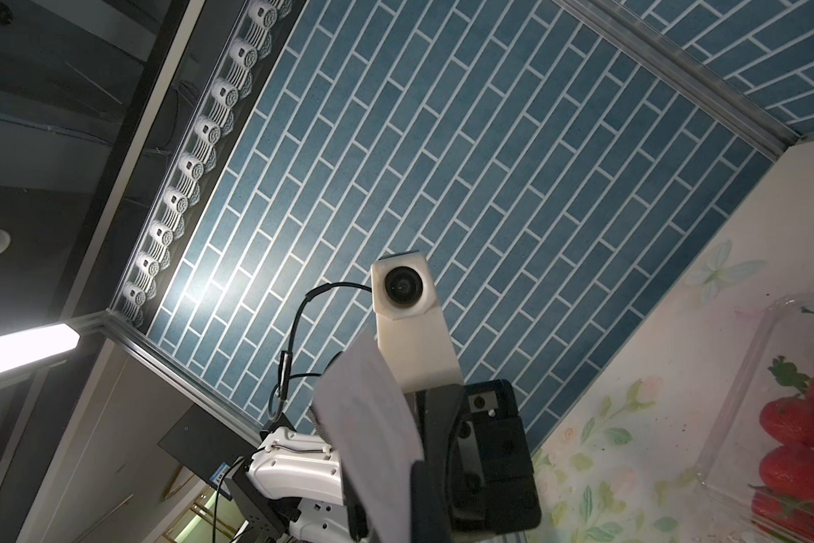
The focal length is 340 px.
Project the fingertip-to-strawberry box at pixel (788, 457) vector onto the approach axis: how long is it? Approx. 116 millimeters.
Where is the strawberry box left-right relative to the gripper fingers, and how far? Right 298 millimeters.
